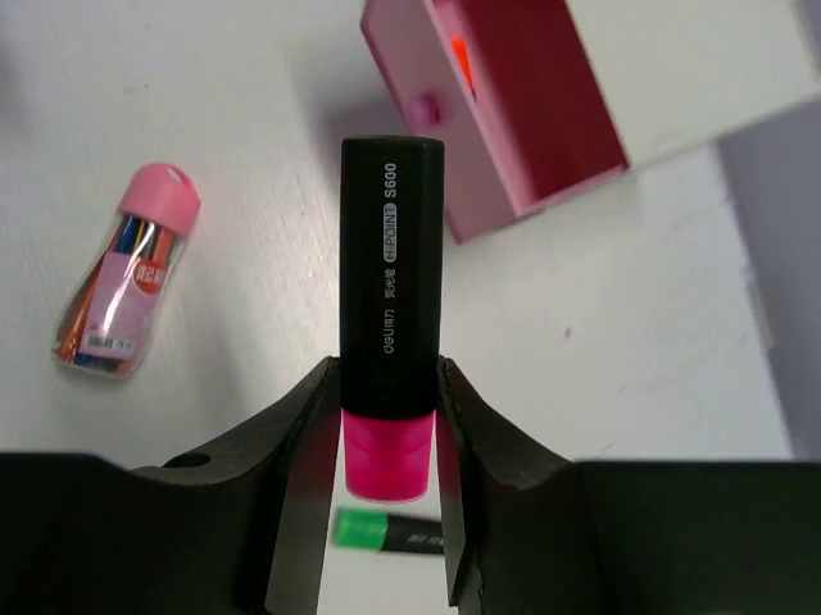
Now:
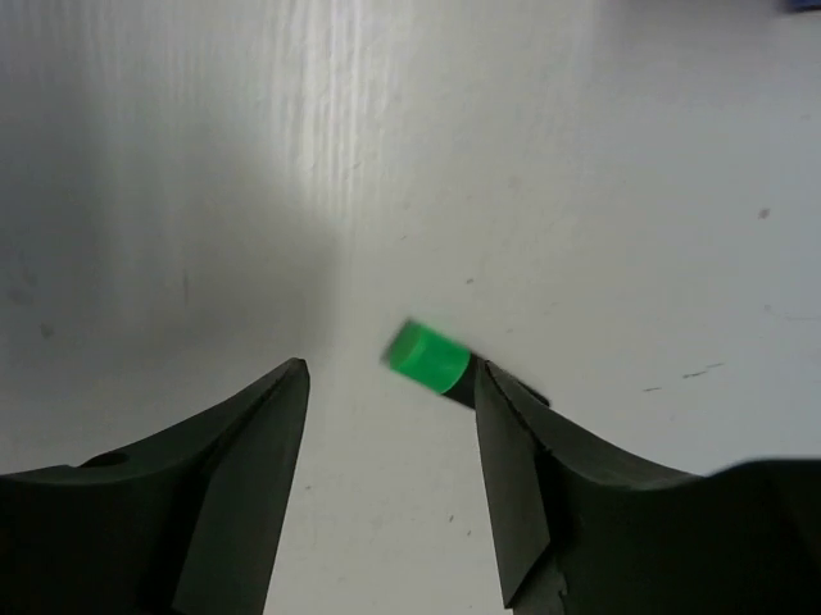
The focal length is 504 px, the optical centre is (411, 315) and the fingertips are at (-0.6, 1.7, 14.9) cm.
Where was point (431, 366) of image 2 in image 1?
[360, 533]
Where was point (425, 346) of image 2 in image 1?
[349, 519]
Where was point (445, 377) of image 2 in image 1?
[375, 537]
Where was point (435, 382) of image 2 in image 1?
[370, 543]
